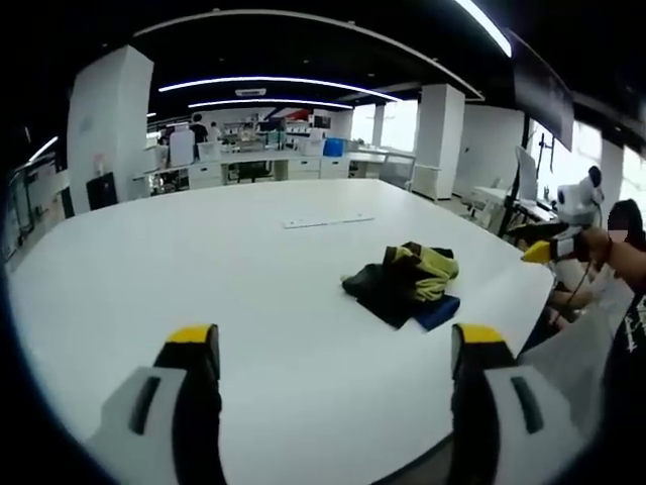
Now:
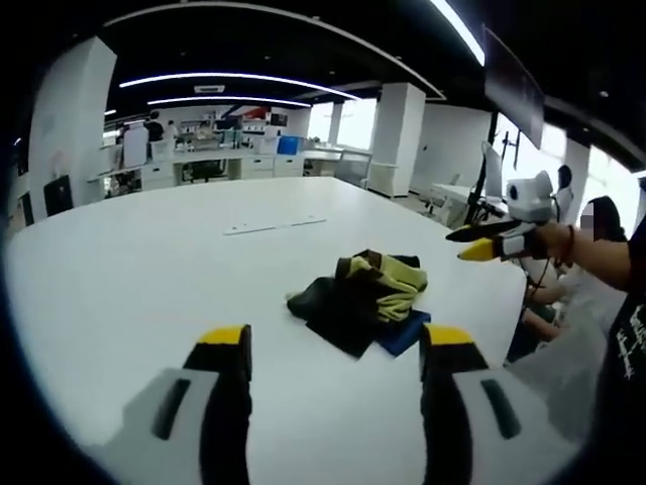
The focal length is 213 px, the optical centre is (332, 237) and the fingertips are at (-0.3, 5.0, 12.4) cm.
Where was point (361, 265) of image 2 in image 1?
[405, 252]
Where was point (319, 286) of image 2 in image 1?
[369, 271]
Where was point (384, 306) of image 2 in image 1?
[421, 287]
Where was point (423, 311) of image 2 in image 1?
[454, 296]
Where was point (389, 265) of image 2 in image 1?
[427, 254]
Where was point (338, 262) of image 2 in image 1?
[386, 250]
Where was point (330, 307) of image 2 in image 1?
[377, 287]
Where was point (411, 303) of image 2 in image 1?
[443, 287]
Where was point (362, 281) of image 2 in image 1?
[405, 266]
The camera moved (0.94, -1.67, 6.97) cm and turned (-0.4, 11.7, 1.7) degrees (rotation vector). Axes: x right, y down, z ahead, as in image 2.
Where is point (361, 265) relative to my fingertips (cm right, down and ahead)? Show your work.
Same point in image 1: (405, 252)
Lens distortion: too large to triangulate
Depth by eye ~ 28.3 cm
Right of the camera = (x - centre x) * depth / focal length = (361 - 332) * 28.3 / 213 = 3.9 cm
Down from the camera = (y - centre y) * depth / focal length = (265 - 237) * 28.3 / 213 = 3.7 cm
From the fingertips = (right, down, depth) - fingertips = (3.9, 3.7, 28.3) - (-0.3, 5.0, 12.4) = (4.2, -1.3, 15.9) cm
Would the fingertips close on that exact spot? no
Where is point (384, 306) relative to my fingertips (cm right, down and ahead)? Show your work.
Same point in image 1: (421, 287)
Lens distortion: small
Without the rotation = (421, 287) rotated by (0.4, -11.7, -1.7) degrees = (375, 281)
Disparity in y = 281 - 306 = -25 px
Pixels from centre = 281 - 237 = 44 px
Depth = (focal length * move down - pixels from centre * move ahead) / disparity = (213 * (-1.67) - 44 * 6.97) / (-25) = (-355.71 - 306.68) / (-25) = -662.39 / (-25) = 26.5 cm
Right of the camera ~ 6.8 cm
Down from the camera ~ 9.2 cm
From the fingertips = (right, down, depth) - fingertips = (6.8, 9.2, 26.5) - (-0.3, 5.0, 12.4) = (7.1, 4.2, 14.1) cm
Would the fingertips close on that exact spot? no
